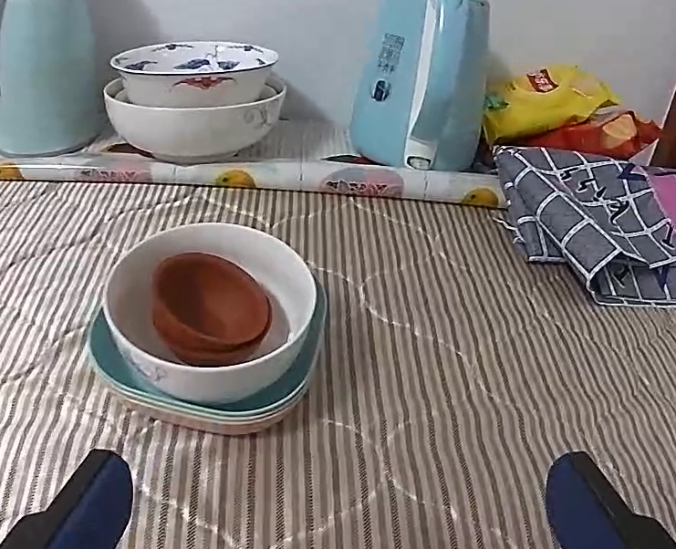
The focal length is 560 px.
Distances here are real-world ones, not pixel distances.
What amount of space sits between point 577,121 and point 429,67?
23.5cm

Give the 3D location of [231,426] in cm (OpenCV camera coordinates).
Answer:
(-6.2, 8.7, 31.0)

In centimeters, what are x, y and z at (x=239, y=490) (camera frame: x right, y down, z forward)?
(-5.5, 12.0, 29.4)

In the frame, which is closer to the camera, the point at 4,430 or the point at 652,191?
the point at 4,430

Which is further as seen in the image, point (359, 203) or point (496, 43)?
point (496, 43)

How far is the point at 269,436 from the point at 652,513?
25.7 cm

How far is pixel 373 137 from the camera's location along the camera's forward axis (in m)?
0.593

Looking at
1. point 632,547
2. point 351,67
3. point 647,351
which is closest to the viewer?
point 632,547

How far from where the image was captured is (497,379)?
388 mm

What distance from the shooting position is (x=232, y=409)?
30.1 cm

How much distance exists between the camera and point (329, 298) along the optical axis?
43.2 cm

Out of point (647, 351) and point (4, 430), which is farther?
point (647, 351)

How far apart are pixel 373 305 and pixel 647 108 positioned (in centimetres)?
59.8

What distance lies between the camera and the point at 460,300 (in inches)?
17.72

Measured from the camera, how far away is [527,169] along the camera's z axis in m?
0.518

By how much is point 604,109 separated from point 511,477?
474 millimetres

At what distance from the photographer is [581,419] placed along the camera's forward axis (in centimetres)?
36.3

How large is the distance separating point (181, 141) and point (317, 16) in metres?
0.253

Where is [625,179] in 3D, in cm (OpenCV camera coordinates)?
(30.7, -10.5, 53.9)

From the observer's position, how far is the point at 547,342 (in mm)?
424

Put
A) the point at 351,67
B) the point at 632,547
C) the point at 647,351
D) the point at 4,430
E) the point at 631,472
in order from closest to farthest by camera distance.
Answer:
the point at 632,547, the point at 4,430, the point at 631,472, the point at 647,351, the point at 351,67

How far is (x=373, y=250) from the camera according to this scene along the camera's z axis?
49.0 centimetres

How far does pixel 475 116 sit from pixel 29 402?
0.510 metres
